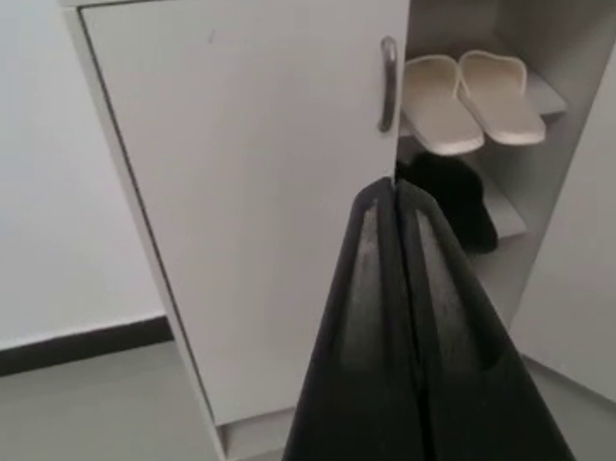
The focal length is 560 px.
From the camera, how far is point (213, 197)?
52.2 centimetres

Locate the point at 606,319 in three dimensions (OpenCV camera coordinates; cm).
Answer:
(40.2, 12.0, 73.6)

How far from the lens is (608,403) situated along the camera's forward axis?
99.5 centimetres

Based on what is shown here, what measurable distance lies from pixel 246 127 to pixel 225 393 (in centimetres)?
42.0

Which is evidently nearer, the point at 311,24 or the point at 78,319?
the point at 311,24

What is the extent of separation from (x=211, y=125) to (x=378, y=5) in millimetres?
163

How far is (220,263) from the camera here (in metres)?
0.583

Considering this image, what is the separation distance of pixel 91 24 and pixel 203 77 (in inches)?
3.31

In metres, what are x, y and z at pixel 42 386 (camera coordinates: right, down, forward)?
(-0.464, 0.273, 1.027)

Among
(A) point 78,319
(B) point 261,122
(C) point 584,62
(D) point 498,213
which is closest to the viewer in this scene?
(B) point 261,122

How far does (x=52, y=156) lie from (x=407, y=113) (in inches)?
18.70

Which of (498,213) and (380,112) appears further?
(498,213)

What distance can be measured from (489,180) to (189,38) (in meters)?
0.583

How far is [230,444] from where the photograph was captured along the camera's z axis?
3.050 feet

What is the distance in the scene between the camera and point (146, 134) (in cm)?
45.7

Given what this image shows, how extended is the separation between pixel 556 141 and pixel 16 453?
0.953m

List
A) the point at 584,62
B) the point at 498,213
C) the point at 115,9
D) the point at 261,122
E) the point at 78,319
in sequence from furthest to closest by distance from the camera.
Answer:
the point at 78,319, the point at 498,213, the point at 584,62, the point at 261,122, the point at 115,9

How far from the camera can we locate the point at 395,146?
21.05 inches

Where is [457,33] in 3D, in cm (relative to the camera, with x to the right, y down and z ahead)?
(20.9, -27.7, 77.6)

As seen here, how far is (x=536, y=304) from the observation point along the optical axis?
2.596ft

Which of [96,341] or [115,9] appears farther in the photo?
[96,341]

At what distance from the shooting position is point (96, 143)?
76.5 cm

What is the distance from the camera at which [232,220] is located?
547 millimetres
